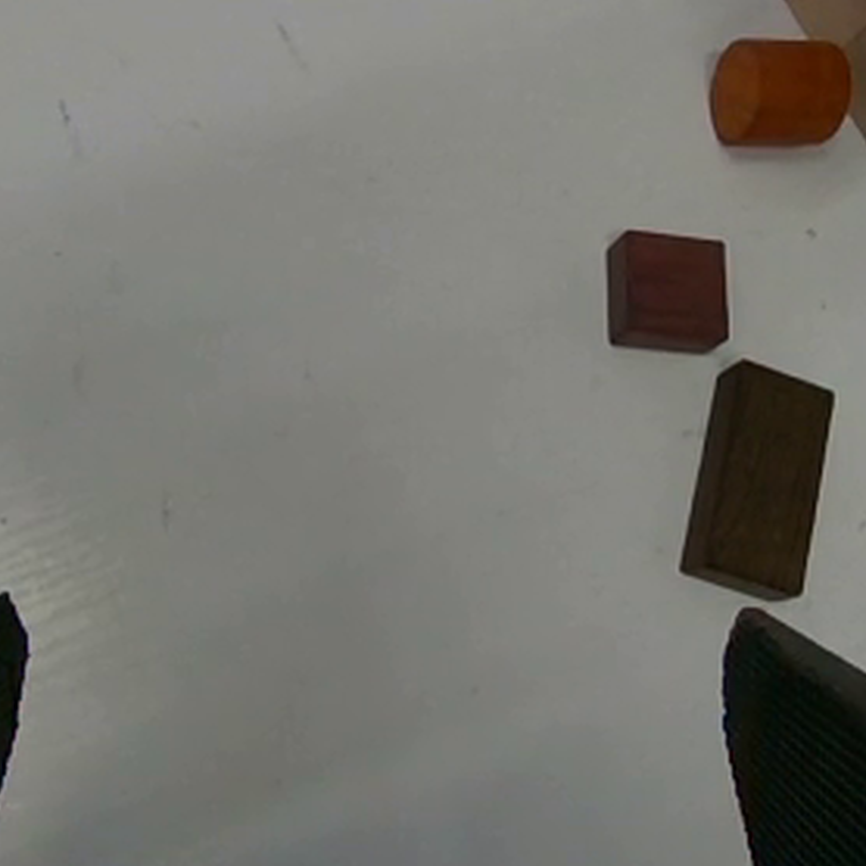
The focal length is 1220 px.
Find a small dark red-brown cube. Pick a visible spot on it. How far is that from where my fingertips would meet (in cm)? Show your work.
Where the fingertips would meet: at (364, 629), depth ≈ 14.9 cm
Small dark red-brown cube: at (668, 291), depth ≈ 32.9 cm
Ahead = object depth - fingertip depth = 32.9 - 14.9 = 18.0 cm
Right of the fingertips ≈ 7.5 cm
Down from the fingertips ≈ -7.0 cm
Straight-line distance = √(ahead² + right² + down²) = √(18.0² + 7.5² + (-7.0)²) = 20.7 cm
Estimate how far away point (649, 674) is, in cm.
31.7
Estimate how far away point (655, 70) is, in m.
0.36
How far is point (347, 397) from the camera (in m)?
0.31
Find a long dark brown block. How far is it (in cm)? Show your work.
Location: (758, 478)
Edges: (738, 591), (780, 371)
Span in pixels = √((780 - 738)² + (591 - 371)²) = 224 px
True span ≈ 6.2 cm
Depth = focal length × true span / span in pixels = 1220 × 6.2 / 224 = 33.8 cm
